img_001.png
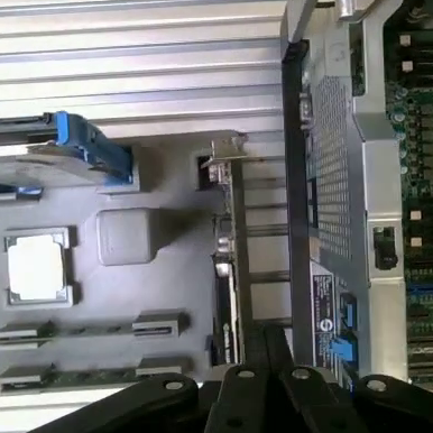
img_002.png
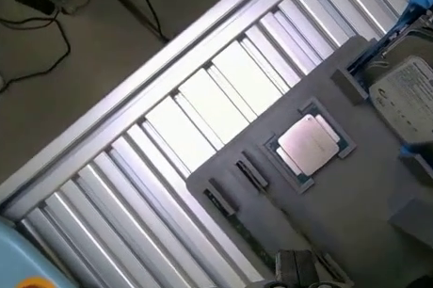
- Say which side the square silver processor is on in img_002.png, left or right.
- right
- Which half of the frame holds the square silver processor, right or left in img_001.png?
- left
